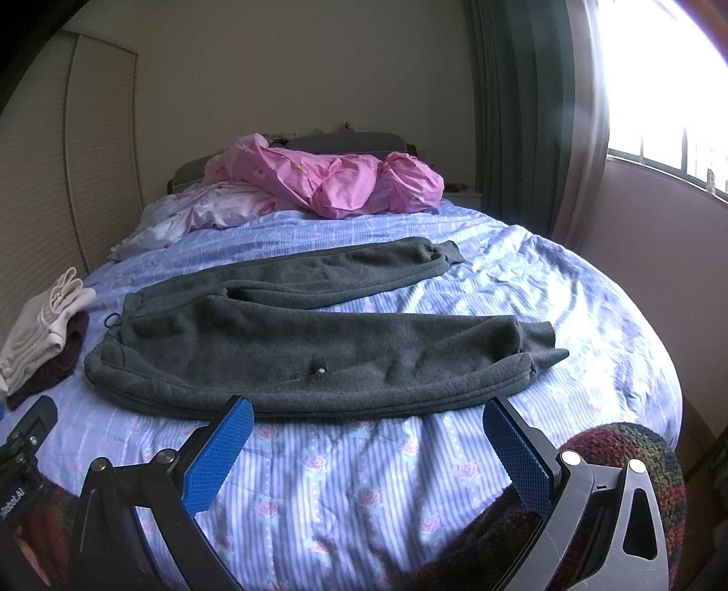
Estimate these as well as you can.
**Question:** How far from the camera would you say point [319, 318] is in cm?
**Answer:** Approx. 39.2 centimetres

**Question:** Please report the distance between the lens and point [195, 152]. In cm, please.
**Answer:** Approx. 168.4 centimetres

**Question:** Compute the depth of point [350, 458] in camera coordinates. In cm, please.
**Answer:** Approx. 26.0 centimetres

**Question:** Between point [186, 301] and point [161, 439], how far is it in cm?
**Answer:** Approx. 23.8 centimetres

